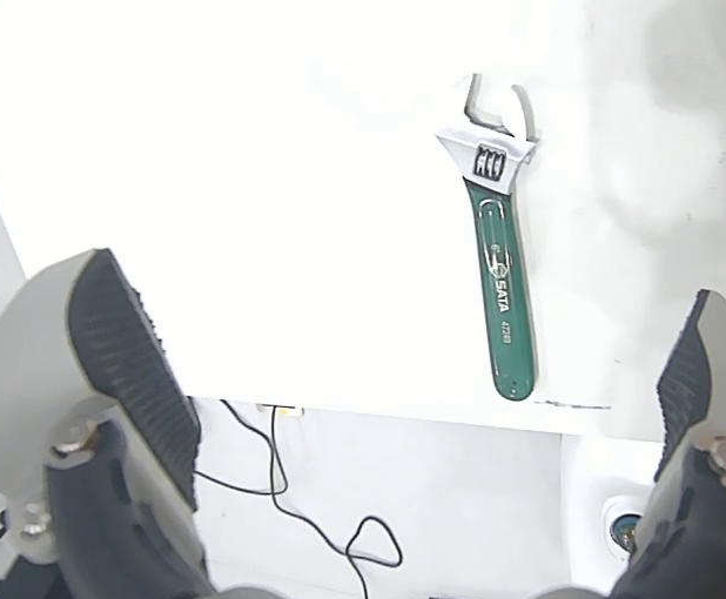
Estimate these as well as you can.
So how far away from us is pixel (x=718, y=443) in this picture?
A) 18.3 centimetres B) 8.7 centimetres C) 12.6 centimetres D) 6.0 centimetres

B

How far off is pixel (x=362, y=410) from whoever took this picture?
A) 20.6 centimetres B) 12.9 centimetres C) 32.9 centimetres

C

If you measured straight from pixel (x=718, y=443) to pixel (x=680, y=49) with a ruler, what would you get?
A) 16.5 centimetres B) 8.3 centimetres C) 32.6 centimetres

A

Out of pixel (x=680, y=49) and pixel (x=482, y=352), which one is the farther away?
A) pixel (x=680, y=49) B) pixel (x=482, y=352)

B

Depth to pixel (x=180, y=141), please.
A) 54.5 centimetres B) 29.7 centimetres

B

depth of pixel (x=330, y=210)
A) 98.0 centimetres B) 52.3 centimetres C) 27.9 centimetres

C

